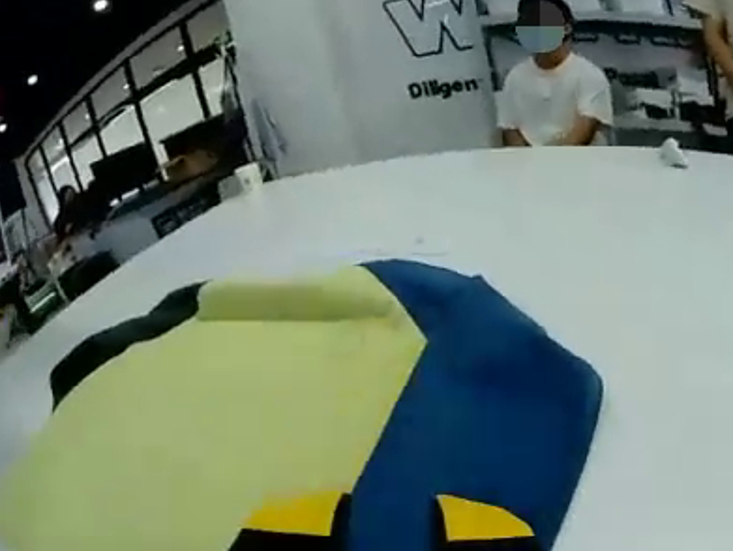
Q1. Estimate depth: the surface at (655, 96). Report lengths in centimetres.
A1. Somewhere near 165.6 centimetres.

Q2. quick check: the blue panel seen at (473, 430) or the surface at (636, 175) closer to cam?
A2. The blue panel seen at (473, 430), I think.

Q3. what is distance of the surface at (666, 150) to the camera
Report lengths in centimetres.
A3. Somewhere near 63.1 centimetres.

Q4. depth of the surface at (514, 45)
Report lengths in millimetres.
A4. Looks like 2064 millimetres.

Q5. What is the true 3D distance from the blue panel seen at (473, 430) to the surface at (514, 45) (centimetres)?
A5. About 256.2 centimetres apart.

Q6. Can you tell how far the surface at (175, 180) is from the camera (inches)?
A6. Estimated at 96.5 inches.

